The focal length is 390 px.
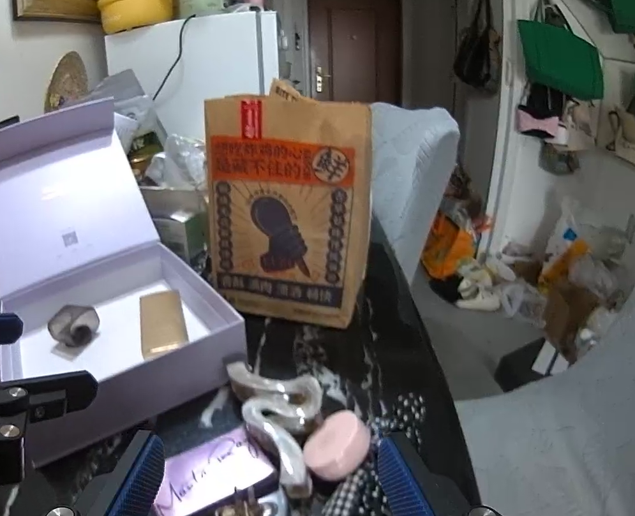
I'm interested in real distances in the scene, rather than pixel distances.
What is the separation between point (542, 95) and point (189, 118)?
158.8cm

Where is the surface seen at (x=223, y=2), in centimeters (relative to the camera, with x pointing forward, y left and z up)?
(97.0, 24.3, 77.8)

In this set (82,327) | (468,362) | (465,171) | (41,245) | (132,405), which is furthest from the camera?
(465,171)

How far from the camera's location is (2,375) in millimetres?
248

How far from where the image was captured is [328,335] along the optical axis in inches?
16.01

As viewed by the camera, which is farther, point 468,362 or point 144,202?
point 468,362

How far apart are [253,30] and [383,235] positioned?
73.8 cm

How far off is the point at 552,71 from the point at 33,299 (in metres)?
1.940

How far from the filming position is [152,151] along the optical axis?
27.68 inches

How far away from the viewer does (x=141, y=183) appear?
62.0cm

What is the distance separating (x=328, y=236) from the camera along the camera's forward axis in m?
0.379

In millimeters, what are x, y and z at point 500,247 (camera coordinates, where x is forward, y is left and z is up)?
(2010, -1004, 95)

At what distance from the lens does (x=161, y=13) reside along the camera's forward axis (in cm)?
92.2

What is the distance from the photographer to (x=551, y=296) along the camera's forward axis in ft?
5.405

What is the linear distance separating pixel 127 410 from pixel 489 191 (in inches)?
81.08

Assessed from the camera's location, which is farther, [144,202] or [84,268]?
[144,202]

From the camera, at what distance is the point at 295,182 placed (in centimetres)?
36.3

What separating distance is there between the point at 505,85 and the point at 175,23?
1471 mm

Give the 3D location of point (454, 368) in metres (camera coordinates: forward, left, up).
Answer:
(1.415, -0.539, -0.405)

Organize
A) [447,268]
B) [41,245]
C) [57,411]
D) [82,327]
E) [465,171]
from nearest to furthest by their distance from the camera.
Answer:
[57,411], [82,327], [41,245], [447,268], [465,171]

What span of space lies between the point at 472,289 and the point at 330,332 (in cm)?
161.8

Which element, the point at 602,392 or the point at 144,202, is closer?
the point at 144,202

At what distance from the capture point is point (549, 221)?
1909 mm
